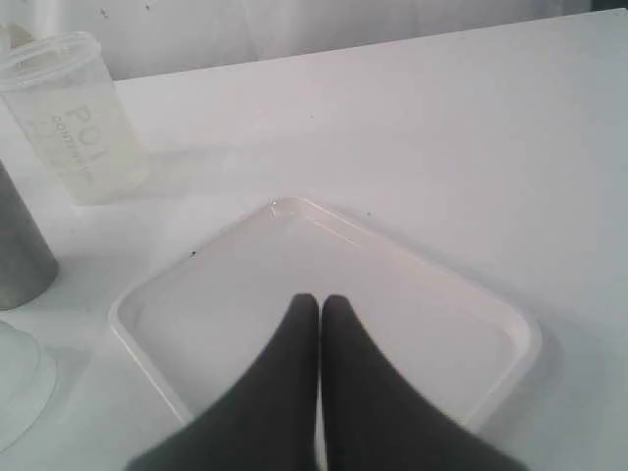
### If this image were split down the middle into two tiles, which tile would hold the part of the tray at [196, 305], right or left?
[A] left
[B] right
[A]

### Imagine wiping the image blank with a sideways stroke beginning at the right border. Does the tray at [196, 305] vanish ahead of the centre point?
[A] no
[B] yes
[A]

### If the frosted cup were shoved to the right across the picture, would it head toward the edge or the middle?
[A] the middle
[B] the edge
[A]

